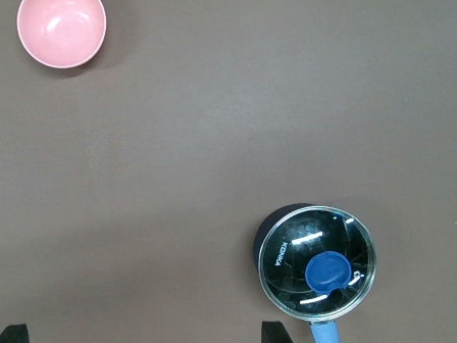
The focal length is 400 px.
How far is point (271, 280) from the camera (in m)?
0.575
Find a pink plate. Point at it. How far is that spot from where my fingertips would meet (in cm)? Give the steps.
Where the fingertips would meet: at (145, 330), depth ≈ 16.4 cm
Pink plate: at (61, 13), depth ≈ 62.9 cm
Forward = object depth − fingertip depth = 62.9 − 16.4 = 46.5 cm
Right of the fingertips ≈ -16.6 cm
Down from the fingertips ≈ -33.6 cm
Straight-line distance = √(forward² + right² + down²) = √(46.5² + (-16.6)² + (-33.6)²) = 59.7 cm
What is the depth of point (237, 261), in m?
0.660
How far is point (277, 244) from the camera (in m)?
0.568
